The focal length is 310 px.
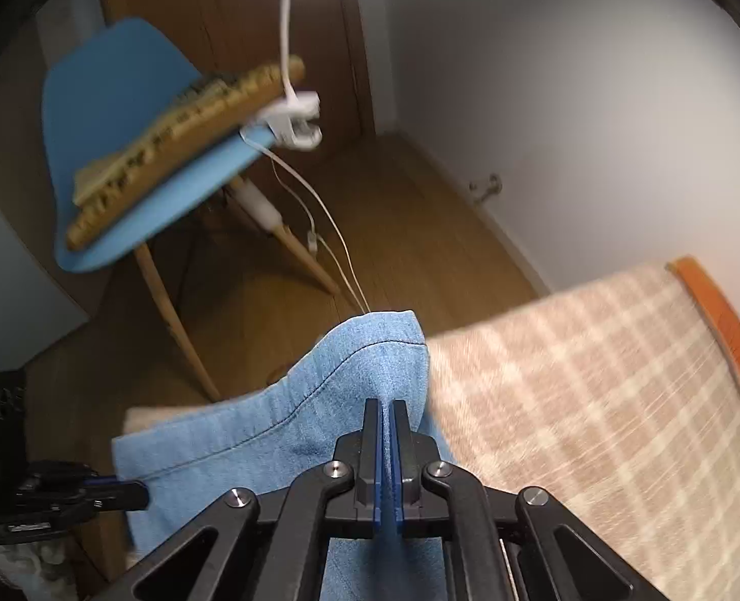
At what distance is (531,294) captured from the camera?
0.717 meters

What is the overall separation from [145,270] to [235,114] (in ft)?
0.944

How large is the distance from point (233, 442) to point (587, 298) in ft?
0.860

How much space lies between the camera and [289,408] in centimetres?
15.1

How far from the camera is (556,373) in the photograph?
0.547 feet

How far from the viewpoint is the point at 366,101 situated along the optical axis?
113.5 cm

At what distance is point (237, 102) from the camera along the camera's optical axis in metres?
0.316

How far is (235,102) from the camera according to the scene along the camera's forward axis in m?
0.315

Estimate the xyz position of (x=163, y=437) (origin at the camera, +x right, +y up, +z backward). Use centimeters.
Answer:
(-13.6, -8.6, -15.7)

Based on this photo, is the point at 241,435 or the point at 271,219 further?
the point at 271,219

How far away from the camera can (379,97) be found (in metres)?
1.146

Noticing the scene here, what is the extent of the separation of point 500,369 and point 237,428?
160 mm

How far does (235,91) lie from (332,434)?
41.1 centimetres

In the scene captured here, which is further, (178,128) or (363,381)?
(178,128)

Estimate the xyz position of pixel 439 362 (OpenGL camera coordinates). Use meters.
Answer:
(0.042, -0.037, -0.186)

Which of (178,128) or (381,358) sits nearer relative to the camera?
(381,358)

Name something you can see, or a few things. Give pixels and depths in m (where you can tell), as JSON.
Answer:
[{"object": "jeans", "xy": [284, 420], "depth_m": 0.151}, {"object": "bed", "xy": [604, 404], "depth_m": 0.147}, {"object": "orange strip", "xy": [731, 338]}, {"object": "white clip", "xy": [294, 120], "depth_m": 0.385}, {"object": "blue chair", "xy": [109, 100]}]

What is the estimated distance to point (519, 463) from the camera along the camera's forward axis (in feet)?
0.456
